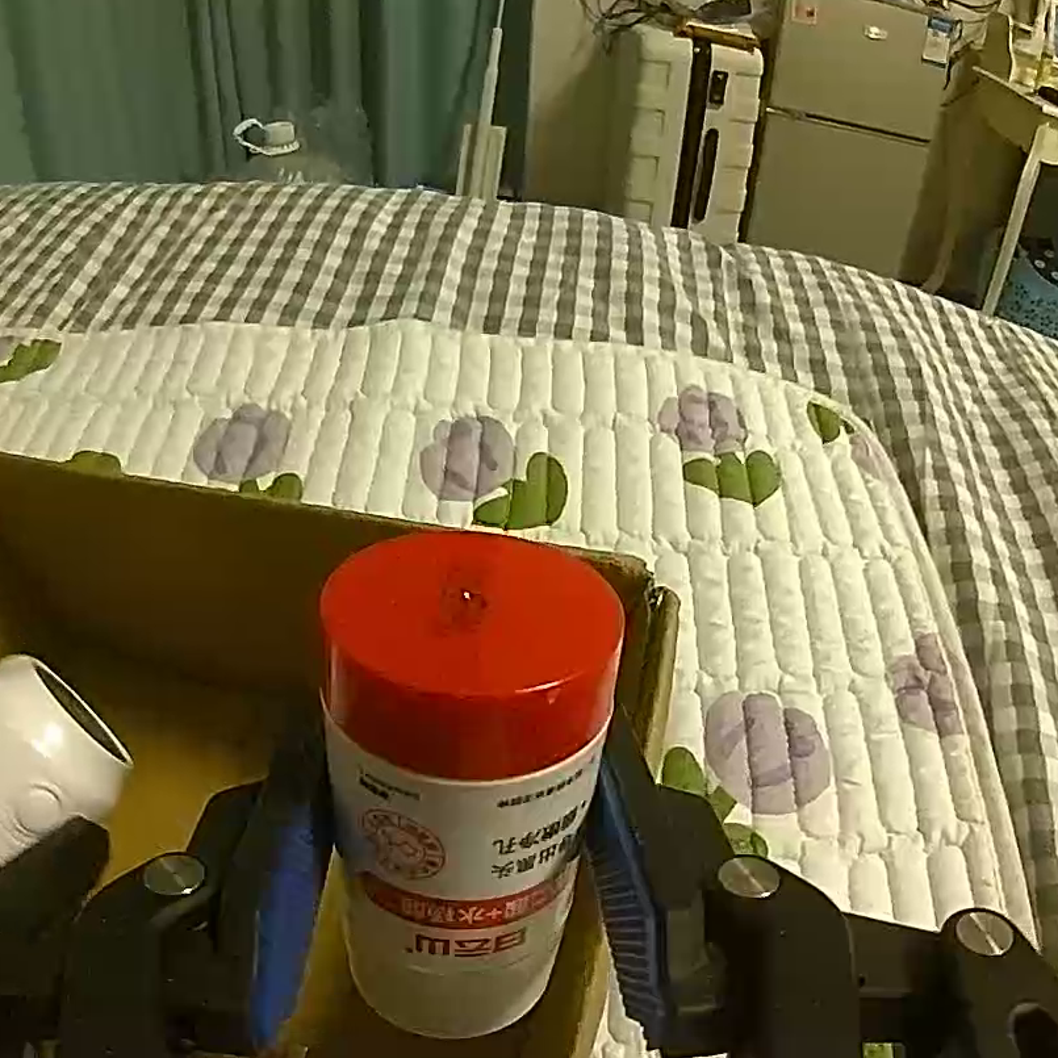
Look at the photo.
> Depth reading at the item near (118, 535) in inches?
8.5 in.
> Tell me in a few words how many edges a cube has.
Twelve edges
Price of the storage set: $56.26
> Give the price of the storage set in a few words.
$56.26
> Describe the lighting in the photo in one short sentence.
The scene is indoors with dim, yellowish lighting.
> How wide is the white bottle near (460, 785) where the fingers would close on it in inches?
1.2 in.
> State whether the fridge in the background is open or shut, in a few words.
It is shut.
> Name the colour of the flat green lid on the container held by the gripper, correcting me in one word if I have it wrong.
Red
